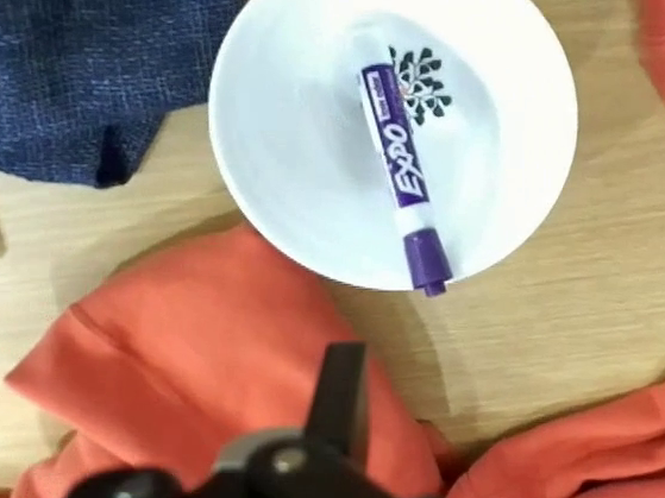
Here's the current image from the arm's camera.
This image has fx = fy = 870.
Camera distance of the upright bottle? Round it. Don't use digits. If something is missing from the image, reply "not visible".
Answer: not visible
Tell me if the round white bowl at pixel column 299, row 119 is beyond 19 centimetres from the camera. Yes or no? If something is missing from the image, reply "not visible".
Answer: Yes.
how far apart the surface at column 416, row 70 and the slim purple plastic marker at pixel column 405, row 171
Round it. Don't use digits. If something is missing from the image, reply "not visible".
Answer: Six centimetres.
